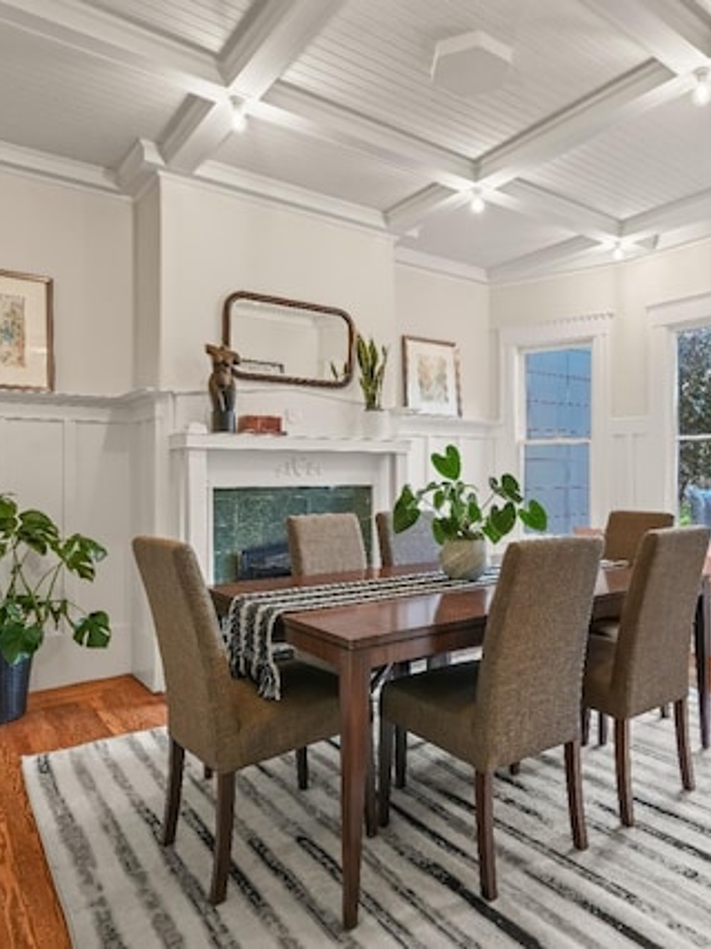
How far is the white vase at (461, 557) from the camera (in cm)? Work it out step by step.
Opposite edges: (440, 559), (488, 559)
Physical size ≈ 19.1 cm
Apparent size = 488 − 440 = 48 px
Focal length ≈ 700 px
Distance = focal length × physical size ÷ apparent size = 700 × 19.1 ÷ 48 = 278.5 cm
